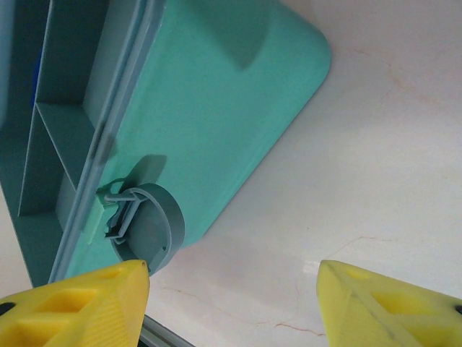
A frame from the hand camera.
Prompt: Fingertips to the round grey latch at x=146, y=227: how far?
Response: Distance is 56 millimeters.

